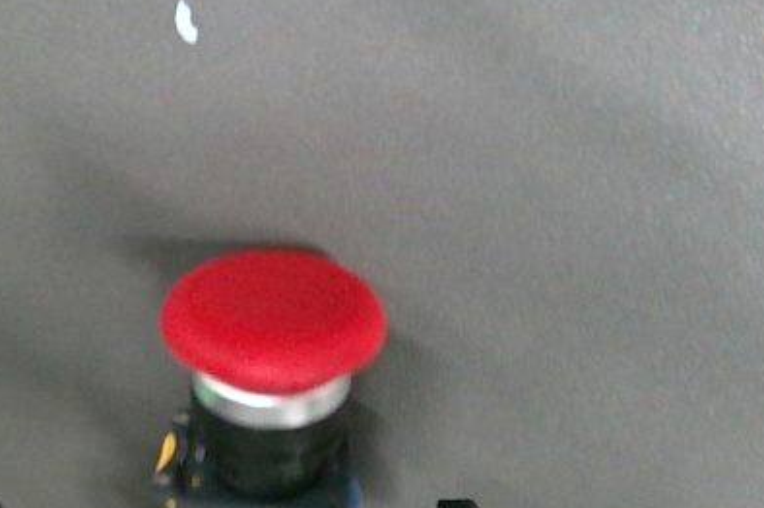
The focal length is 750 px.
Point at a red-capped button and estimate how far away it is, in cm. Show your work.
Location: (276, 322)
Edges: (161, 322), (386, 322)
Apparent size = 386 - 161 = 225 px
Physical size: about 3.8 cm
Depth = focal length * physical size / apparent size = 750 * 3.8 / 225 = 12.7 cm
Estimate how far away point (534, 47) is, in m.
0.124
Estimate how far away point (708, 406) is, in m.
0.148
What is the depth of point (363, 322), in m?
0.125
